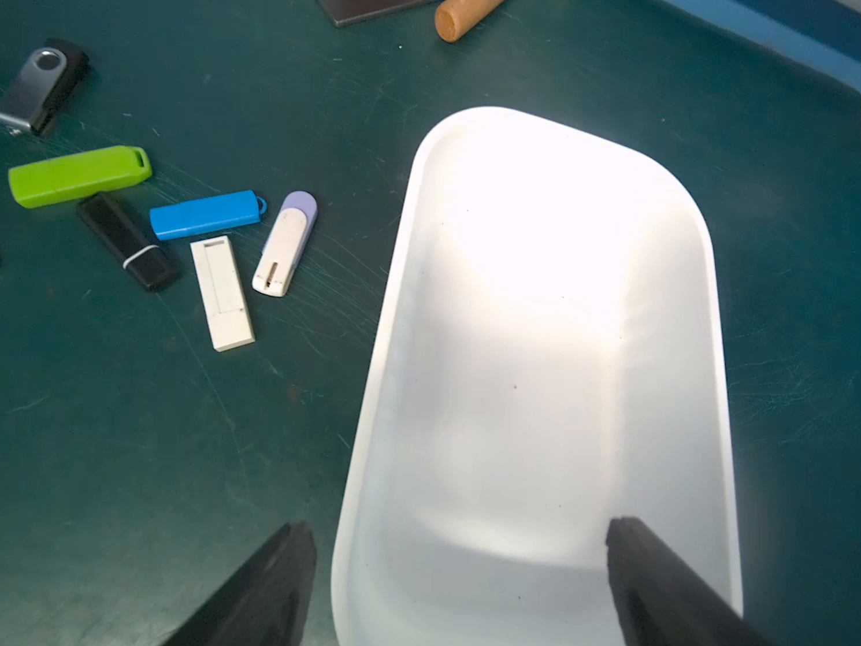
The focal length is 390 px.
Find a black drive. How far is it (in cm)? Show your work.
Pixel: (129, 241)
Endpoints: (90, 198), (167, 284)
Apparent span = √((167 - 90)² + (284 - 198)²) = 115 px
Physical span ≈ 6.2 cm
Distance = focal length · physical span / apparent span = 390 · 6.2 / 115 = 21.0 cm
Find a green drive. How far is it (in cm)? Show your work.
Pixel: (77, 174)
Endpoints: (76, 154), (85, 197)
Apparent span = √((85 - 76)² + (197 - 154)²) = 44 px
Physical span ≈ 2.2 cm
Distance = focal length · physical span / apparent span = 390 · 2.2 / 44 = 19.5 cm
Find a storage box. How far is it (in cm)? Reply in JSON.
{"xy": [529, 390], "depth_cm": 23.9}
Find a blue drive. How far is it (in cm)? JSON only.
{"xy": [206, 214], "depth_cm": 21.8}
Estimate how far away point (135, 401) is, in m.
0.190
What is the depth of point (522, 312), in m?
0.253
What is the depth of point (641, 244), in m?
0.249
